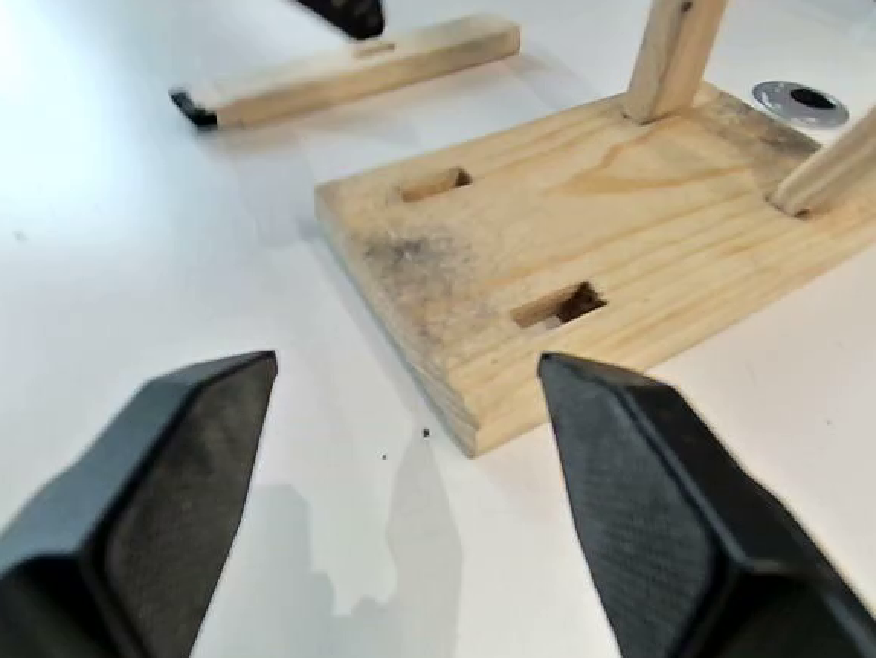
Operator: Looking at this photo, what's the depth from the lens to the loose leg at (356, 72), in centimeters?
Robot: Approximately 29.5 cm
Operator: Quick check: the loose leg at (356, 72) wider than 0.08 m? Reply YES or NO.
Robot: NO
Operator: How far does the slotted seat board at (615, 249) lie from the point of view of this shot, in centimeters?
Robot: Approximately 18.3 cm
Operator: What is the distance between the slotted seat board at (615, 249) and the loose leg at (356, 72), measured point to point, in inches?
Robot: Approximately 8.2 in
